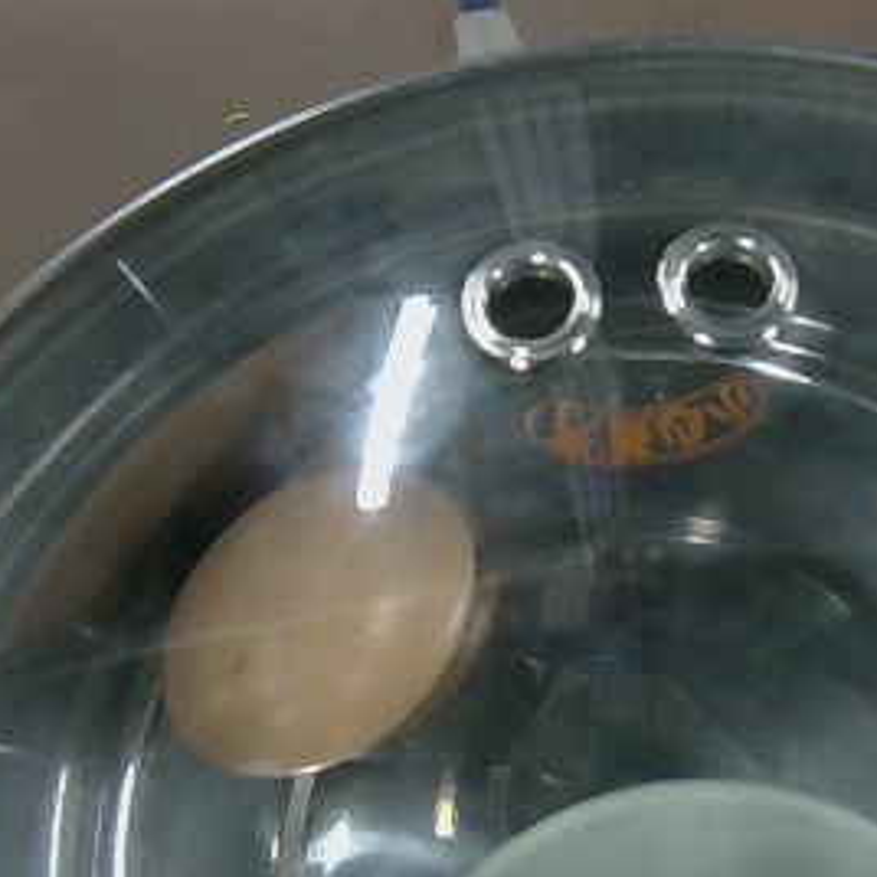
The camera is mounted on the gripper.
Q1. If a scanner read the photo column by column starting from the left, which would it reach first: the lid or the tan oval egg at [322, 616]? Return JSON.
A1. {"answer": "the tan oval egg"}

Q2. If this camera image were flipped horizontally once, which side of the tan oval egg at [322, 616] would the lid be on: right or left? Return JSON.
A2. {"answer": "left"}

